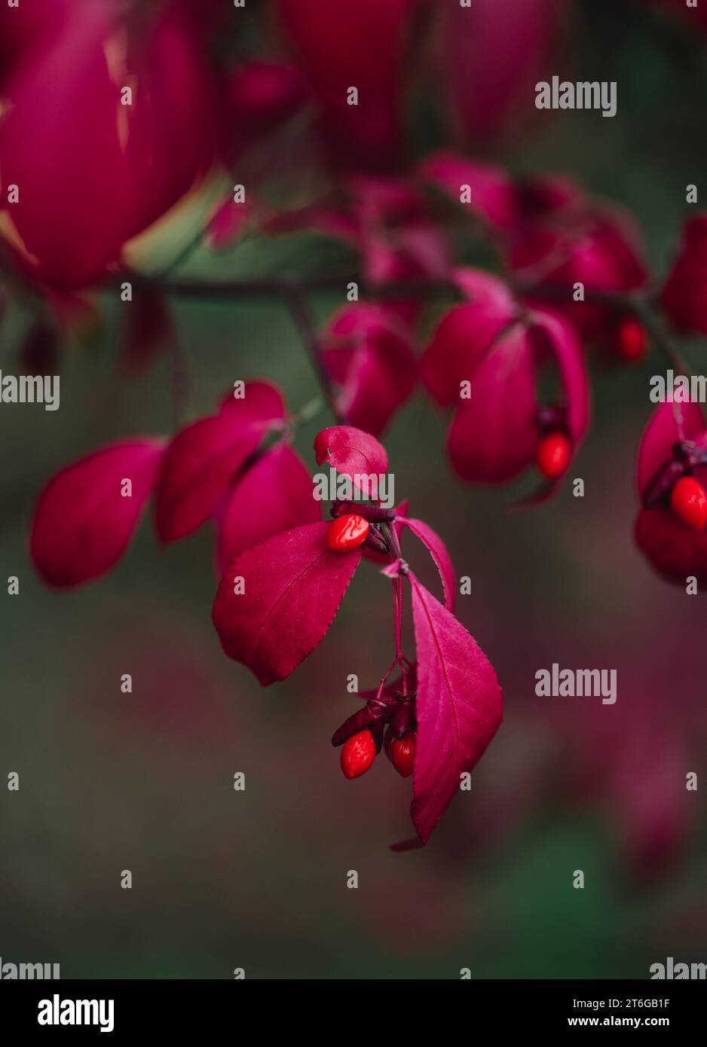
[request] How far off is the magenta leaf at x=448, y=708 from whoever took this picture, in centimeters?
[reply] 18.0cm
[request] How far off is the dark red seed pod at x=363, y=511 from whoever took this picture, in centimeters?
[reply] 18.8cm
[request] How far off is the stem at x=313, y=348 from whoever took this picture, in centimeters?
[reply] 23.4cm
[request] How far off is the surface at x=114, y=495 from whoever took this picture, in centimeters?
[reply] 23.3cm
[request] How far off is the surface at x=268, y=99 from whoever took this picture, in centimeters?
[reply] 28.9cm
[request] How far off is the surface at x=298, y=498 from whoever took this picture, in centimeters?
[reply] 21.4cm
